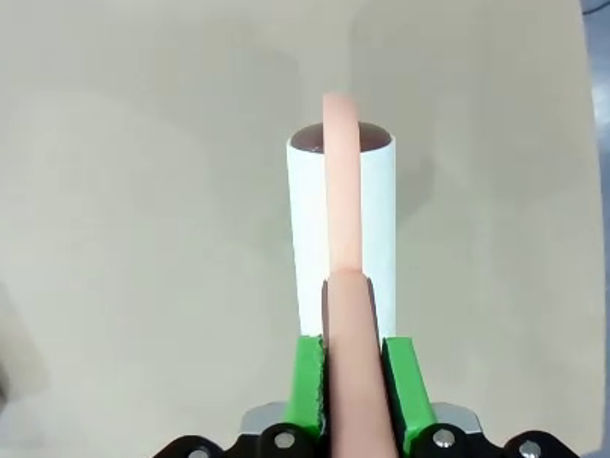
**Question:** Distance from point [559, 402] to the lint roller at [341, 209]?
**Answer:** approx 289 millimetres

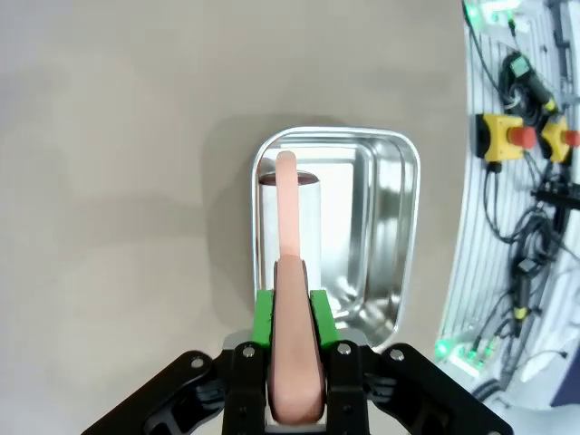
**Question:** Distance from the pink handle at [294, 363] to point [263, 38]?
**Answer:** approx 229 millimetres

